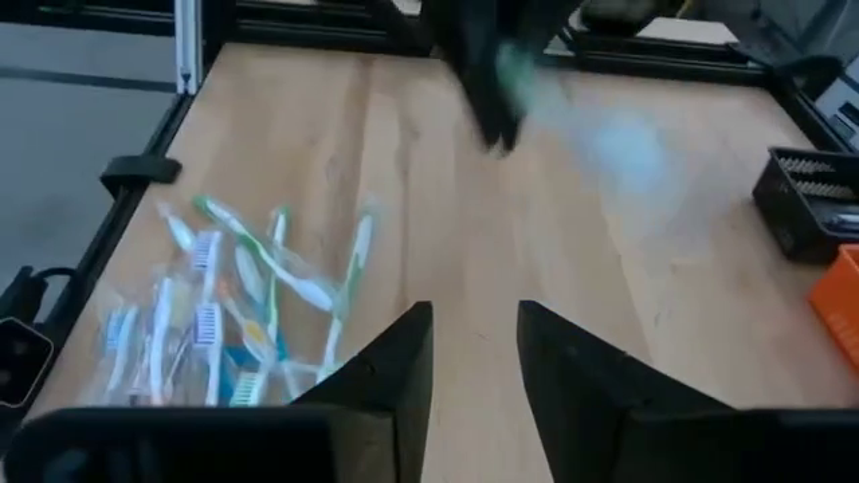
**Question:** How much space is there between your fingertips and the toothbrush at (x=309, y=289)?
**Answer:** roughly 24.9 centimetres

